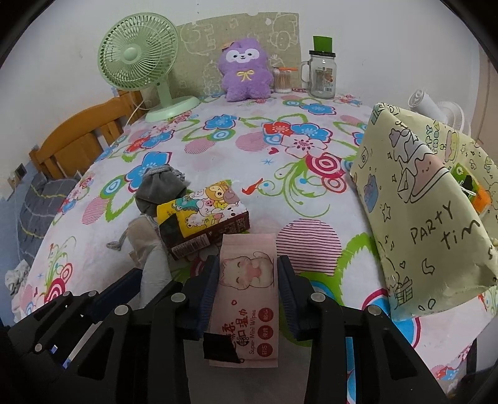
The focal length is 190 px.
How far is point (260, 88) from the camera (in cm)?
42.4
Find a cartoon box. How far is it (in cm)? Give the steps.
Pixel: (202, 221)
Opposite edges: (162, 234), (241, 202)
Size in the image = sqrt((241 - 162)^2 + (234 - 202)^2) = 85 px
True size: about 7.1 cm
Distance = focal length * true size / size in the image = 190 * 7.1 / 85 = 15.9 cm
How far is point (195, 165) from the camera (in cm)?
25.3
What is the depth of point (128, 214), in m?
0.21
